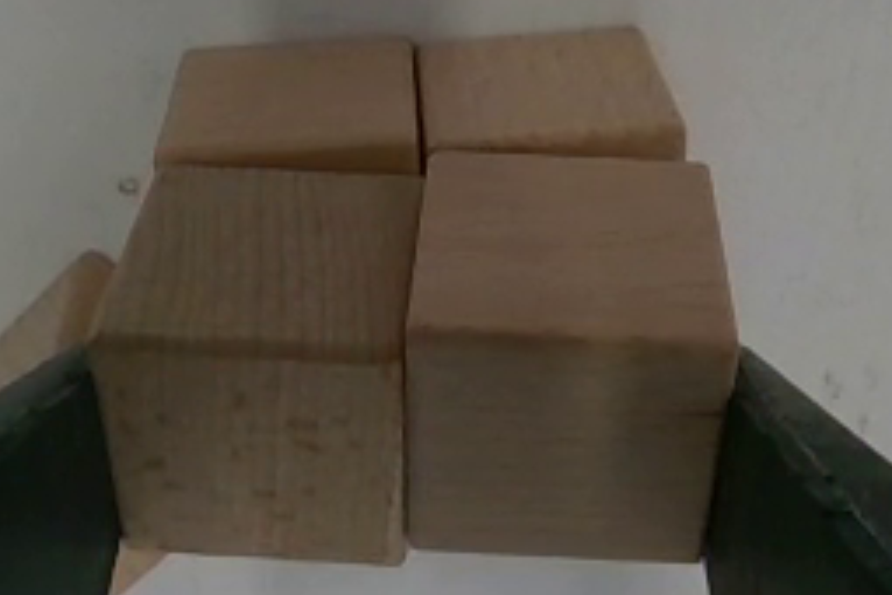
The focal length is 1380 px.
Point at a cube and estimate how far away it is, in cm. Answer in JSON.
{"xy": [568, 299], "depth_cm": 13.1}
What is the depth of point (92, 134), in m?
0.184
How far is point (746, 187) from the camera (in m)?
0.194
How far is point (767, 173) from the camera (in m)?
0.194
